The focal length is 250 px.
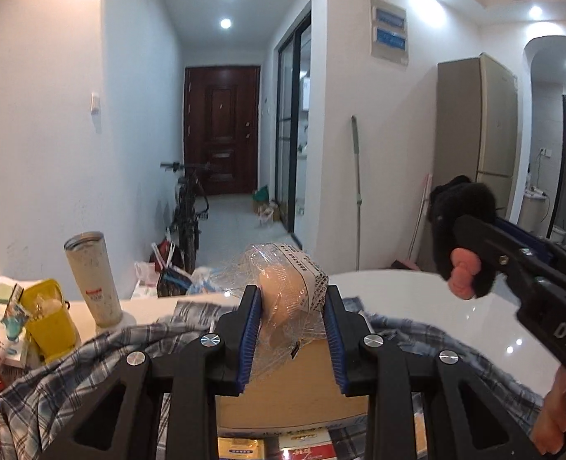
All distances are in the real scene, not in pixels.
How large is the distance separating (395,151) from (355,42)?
799 millimetres

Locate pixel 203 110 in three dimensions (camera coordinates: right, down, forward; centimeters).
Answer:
(-126.5, -187.0, 355.1)

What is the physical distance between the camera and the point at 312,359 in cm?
34.7

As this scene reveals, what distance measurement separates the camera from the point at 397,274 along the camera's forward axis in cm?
59.1

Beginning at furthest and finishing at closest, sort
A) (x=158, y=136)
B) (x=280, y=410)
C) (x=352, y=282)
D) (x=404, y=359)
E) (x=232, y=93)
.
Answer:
(x=232, y=93) > (x=158, y=136) > (x=352, y=282) > (x=280, y=410) > (x=404, y=359)

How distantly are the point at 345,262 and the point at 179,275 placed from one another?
114.2cm

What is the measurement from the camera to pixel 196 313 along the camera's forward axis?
0.447 metres

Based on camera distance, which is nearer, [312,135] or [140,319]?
[140,319]

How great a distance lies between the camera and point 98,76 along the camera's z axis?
2.743 feet

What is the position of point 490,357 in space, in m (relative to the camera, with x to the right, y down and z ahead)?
(0.373, 0.234, 0.299)

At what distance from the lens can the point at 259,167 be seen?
13.183ft

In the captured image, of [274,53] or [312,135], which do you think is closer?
[312,135]

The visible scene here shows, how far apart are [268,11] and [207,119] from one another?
6.714 feet

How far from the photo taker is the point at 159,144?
2.285 metres

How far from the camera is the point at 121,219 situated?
52.63 inches

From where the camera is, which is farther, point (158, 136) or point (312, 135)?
point (158, 136)

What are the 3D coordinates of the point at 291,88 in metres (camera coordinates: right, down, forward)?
(0.074, -1.462, 2.335)

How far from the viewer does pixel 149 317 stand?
423mm

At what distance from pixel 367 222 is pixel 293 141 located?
1.223 m

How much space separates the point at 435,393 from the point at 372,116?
1693 millimetres

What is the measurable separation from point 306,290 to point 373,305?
43.7 cm

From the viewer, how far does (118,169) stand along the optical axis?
128.2cm

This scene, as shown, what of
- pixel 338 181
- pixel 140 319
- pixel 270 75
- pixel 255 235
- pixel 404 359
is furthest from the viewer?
pixel 270 75
